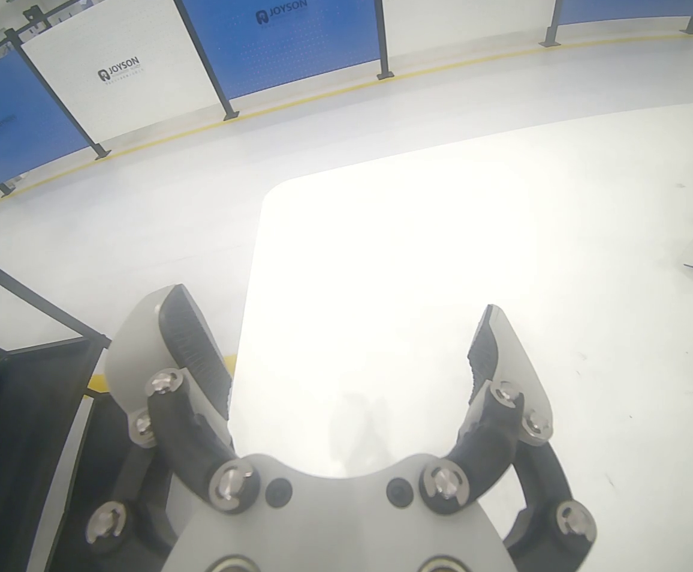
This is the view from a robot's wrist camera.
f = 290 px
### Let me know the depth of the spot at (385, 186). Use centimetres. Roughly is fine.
41 cm.

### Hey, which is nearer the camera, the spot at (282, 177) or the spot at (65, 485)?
The spot at (65, 485).

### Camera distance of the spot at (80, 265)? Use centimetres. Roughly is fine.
176 cm.

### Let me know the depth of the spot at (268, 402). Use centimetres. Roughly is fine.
25 cm.

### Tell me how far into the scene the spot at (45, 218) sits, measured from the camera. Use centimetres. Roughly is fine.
234 cm.

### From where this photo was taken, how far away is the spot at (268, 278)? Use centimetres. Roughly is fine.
35 cm.

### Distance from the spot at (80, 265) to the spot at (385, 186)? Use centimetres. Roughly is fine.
223 cm.

